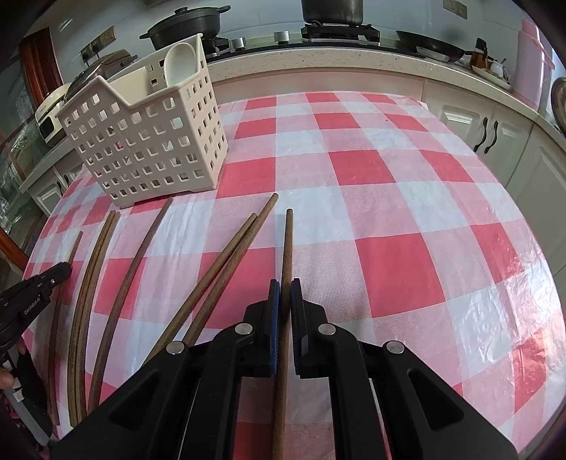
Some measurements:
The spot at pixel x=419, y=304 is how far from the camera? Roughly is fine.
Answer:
11 centimeters
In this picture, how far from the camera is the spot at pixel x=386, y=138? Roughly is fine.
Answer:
23 centimeters
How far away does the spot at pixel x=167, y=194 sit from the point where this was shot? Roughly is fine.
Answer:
20 centimeters
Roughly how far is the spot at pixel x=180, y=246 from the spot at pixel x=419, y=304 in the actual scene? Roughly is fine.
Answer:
18 centimeters
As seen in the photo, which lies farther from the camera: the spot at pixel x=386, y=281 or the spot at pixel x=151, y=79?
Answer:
the spot at pixel x=151, y=79
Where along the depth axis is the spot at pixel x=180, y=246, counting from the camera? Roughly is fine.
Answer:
17 centimeters
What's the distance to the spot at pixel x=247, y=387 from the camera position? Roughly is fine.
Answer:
10 centimeters
